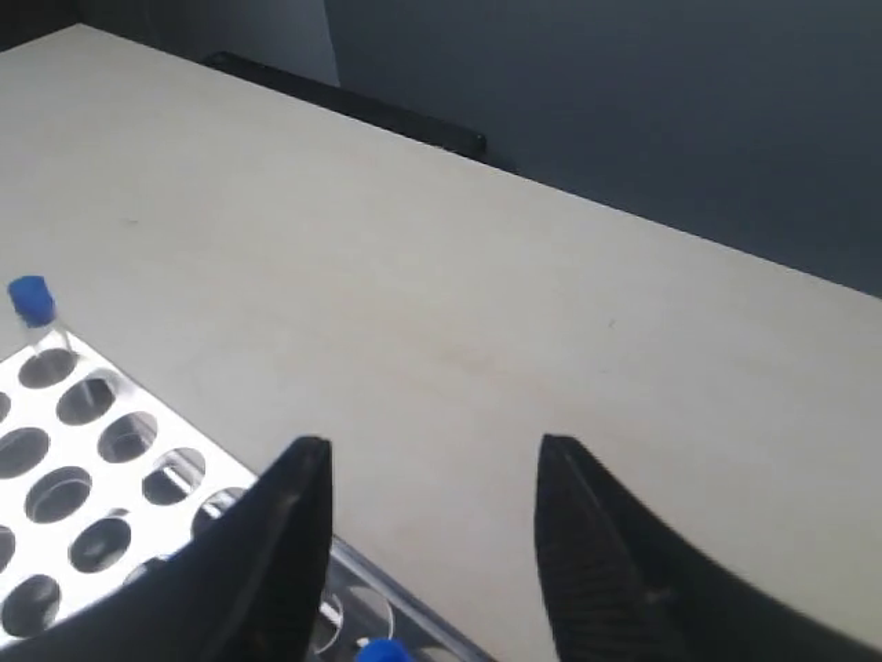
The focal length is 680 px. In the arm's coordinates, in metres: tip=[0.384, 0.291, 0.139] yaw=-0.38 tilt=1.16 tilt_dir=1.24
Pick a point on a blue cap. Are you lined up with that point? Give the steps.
Blue cap: at (29, 293)
Spot straight below the gripper: (460, 642)
Gap right in the picture ≈ -0.142 m
Gap up in the picture ≈ 0.106 m
Picture right, in the arm's axes = (cos(yaw), sin(yaw)) = (cos(-0.38), sin(-0.38)) = (0.929, -0.371)
Picture up, in the arm's axes = (-sin(yaw), cos(yaw)) = (0.371, 0.929)
Move = gap right × picture right + gap up × picture up = -0.142 × (0.929, -0.371) + 0.106 × (0.371, 0.929) = (-0.093, 0.151) m
Goal = tip + move = (0.384, 0.291) + (-0.093, 0.151) = (0.291, 0.442) m
Length of the move = √((-0.093)² + 0.151²) = 0.177 m
Lined up (within 0.02 m)? 0.177 ≥ 0.02, so no
